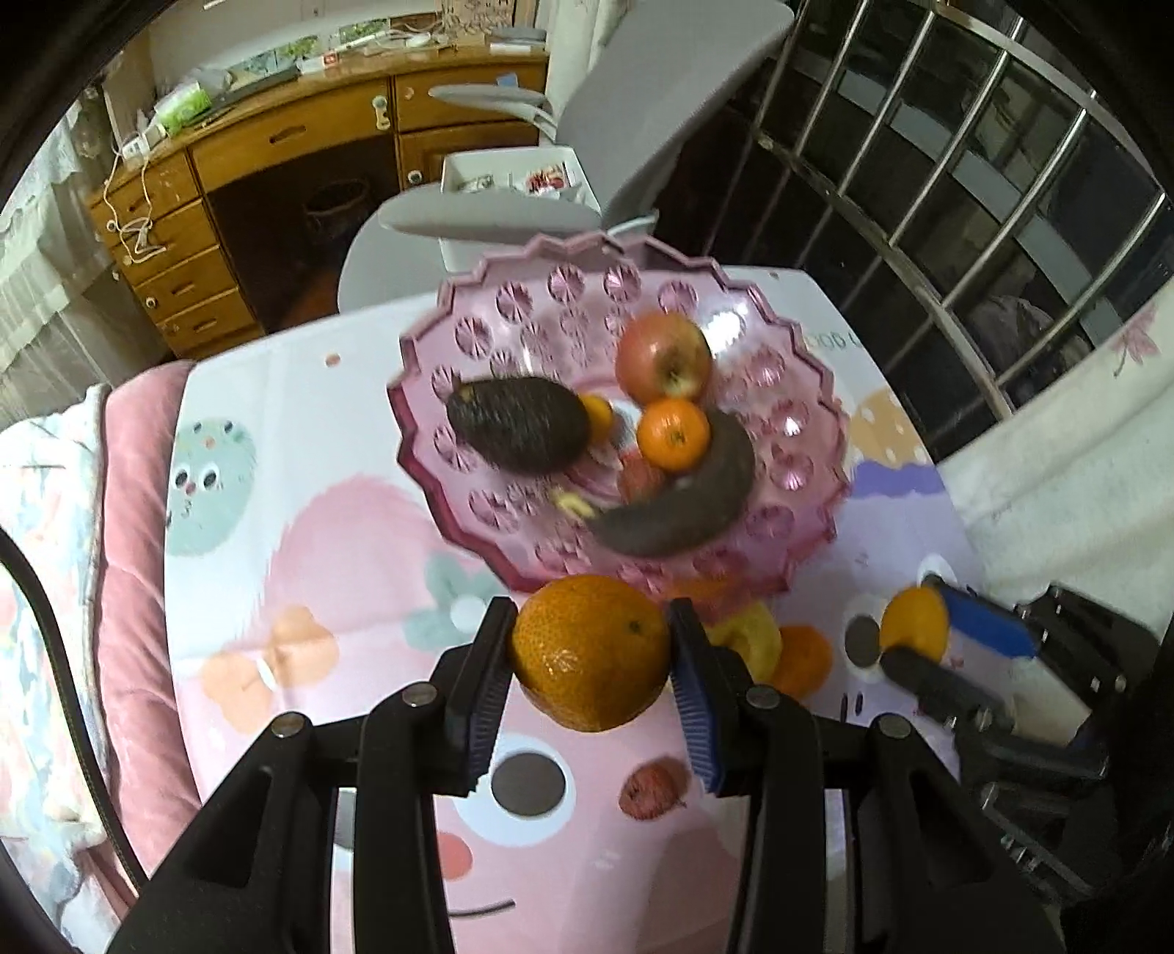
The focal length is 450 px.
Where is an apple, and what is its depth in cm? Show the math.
Location: (664, 357)
Edges: (615, 362), (710, 351)
Size in pixels = √((710 - 615)² + (362 - 351)²) = 96 px
Real size ≈ 6.1 cm
Depth = focal length × real size / size in pixels = 450 × 6.1 / 96 = 28.6 cm
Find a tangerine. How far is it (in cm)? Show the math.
Location: (674, 434)
Edges: (663, 471), (683, 399)
Size in pixels = √((683 - 663)² + (471 - 399)²) = 75 px
Real size ≈ 4.5 cm
Depth = focal length × real size / size in pixels = 450 × 4.5 / 75 = 27.0 cm
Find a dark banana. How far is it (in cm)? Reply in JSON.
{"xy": [682, 505], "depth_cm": 23.5}
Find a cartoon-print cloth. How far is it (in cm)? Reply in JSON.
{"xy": [330, 557], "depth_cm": 24.6}
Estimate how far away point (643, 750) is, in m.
0.227
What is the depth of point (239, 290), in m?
0.861
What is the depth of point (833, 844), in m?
0.206
